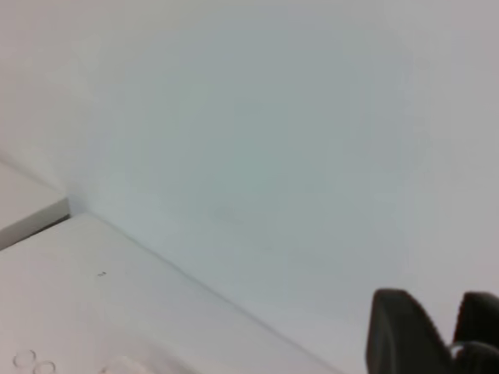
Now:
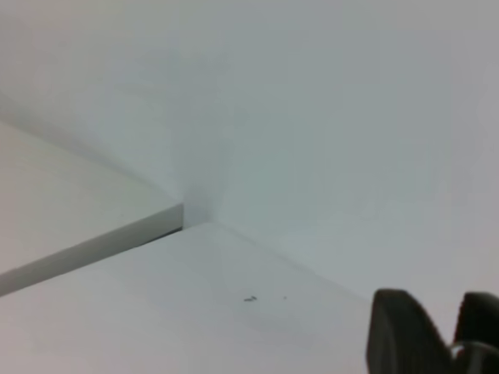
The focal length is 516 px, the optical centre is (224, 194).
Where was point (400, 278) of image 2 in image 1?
[196, 255]
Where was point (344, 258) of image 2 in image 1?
[167, 242]
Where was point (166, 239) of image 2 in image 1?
[51, 229]
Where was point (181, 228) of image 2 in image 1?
[70, 215]
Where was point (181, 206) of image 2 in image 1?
[66, 199]
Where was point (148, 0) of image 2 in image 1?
[19, 48]
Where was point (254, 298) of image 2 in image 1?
[104, 273]
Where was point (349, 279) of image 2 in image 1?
[171, 255]
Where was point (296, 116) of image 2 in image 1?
[125, 148]
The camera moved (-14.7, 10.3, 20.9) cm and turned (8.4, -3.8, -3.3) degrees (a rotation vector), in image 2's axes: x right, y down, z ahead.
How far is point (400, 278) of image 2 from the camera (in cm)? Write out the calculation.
Same point in image 1: (196, 255)
Lens distortion: small
Without the rotation = (196, 255) rotated by (-8.4, 3.8, 3.3) degrees = (224, 333)
Shift in x = 224 − 400 = -176 px
Pixels from centre = 224 − 224 = 0 px
Depth = (focal length × move right − pixels from centre × move ahead) ÷ shift = (516 × (-14.7) − 0 × 20.9) ÷ (-176) = (-7585.2 − 0) ÷ (-176) = -7585.2 ÷ (-176) = 43.1 cm
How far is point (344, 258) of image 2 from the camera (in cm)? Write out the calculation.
Same point in image 1: (167, 242)
Lens distortion: small
Without the rotation = (167, 242) rotated by (-8.4, 3.8, 3.3) degrees = (196, 317)
Shift in x = 196 − 344 = -148 px
Pixels from centre = 196 − 224 = -28 px
Depth = (focal length × move right − pixels from centre × move ahead) ÷ shift = (516 × (-14.7) − (-28) × 20.9) ÷ (-148) = (-7585.2 − (-585.2)) ÷ (-148) = -7000 ÷ (-148) = 47.3 cm
